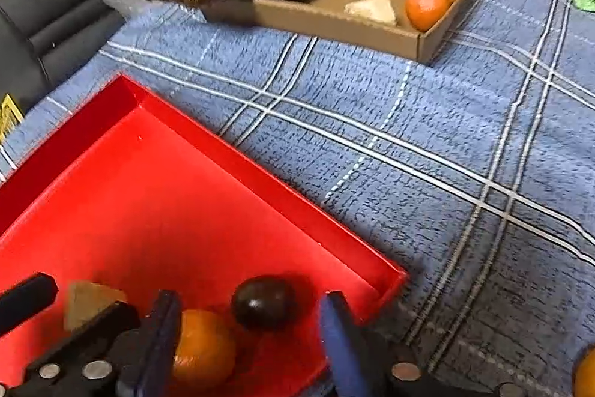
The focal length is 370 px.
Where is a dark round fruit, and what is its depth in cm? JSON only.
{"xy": [262, 303], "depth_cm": 14.6}
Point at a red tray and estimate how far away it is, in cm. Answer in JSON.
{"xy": [132, 199], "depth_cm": 22.4}
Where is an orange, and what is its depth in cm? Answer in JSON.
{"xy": [205, 354], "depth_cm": 13.7}
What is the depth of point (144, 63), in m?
0.302
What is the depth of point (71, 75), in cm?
91.7
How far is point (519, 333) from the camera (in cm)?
12.2
